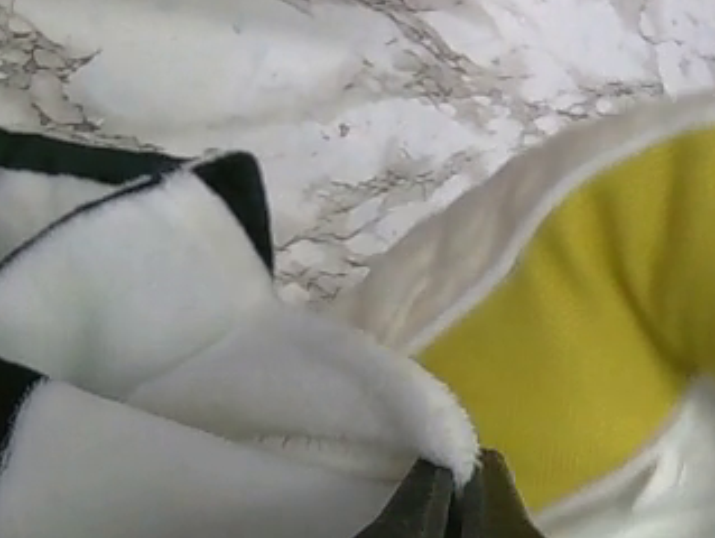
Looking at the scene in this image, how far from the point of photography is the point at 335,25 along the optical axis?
505 millimetres

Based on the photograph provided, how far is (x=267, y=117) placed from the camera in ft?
1.568

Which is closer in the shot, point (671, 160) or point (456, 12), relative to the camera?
point (671, 160)

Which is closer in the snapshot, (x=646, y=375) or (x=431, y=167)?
(x=646, y=375)

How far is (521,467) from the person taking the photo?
0.495ft

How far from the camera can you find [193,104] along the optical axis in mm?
456

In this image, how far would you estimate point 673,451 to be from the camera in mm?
154

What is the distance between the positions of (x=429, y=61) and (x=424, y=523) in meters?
0.465

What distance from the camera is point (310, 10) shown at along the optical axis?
0.498 meters

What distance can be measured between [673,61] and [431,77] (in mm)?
253

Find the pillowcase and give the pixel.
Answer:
(117, 480)

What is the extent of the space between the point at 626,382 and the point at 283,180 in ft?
1.140

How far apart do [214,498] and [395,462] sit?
3.2 centimetres

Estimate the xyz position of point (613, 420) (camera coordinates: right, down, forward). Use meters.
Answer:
(0.045, 0.027, 0.149)

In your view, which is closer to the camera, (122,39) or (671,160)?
(671,160)

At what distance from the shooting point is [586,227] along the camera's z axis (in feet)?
0.494

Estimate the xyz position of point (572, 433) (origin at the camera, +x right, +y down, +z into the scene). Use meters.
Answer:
(0.038, 0.029, 0.150)

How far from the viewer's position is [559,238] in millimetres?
152
